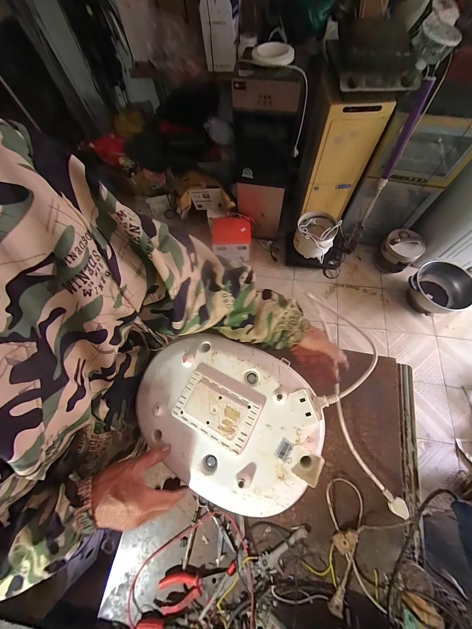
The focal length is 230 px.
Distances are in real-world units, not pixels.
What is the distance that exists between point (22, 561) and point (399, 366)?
30.03 inches

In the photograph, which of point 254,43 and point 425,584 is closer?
point 425,584

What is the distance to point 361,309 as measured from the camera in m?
1.404

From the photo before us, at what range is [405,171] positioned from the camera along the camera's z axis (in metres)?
1.050

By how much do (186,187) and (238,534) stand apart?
1.519 m

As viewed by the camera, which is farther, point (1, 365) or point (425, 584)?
point (425, 584)

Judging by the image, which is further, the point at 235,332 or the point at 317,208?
the point at 317,208

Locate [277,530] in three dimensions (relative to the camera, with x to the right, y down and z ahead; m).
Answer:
(0.087, 0.456, 0.484)

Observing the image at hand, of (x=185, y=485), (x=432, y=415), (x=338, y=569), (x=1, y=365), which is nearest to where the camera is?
(x=1, y=365)

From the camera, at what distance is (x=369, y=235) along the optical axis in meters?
1.419

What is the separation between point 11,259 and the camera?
0.637 feet

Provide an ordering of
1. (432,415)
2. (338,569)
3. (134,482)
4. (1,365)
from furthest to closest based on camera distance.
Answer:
(432,415) > (338,569) > (134,482) > (1,365)

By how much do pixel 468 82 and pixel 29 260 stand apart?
133.6 cm

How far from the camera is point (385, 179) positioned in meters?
1.055

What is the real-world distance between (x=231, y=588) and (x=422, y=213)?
1.683 meters

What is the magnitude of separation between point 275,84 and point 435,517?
1.699 meters

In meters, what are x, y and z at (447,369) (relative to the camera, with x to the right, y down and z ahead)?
(1.175, 0.304, 1.260)

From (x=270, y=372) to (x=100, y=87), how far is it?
7.478 feet

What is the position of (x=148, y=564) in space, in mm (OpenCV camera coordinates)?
(-183, 524, 483)

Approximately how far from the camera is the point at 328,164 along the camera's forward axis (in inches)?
42.82

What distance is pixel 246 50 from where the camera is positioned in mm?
744

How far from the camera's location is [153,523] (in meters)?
0.506

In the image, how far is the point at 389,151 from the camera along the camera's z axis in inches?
39.00
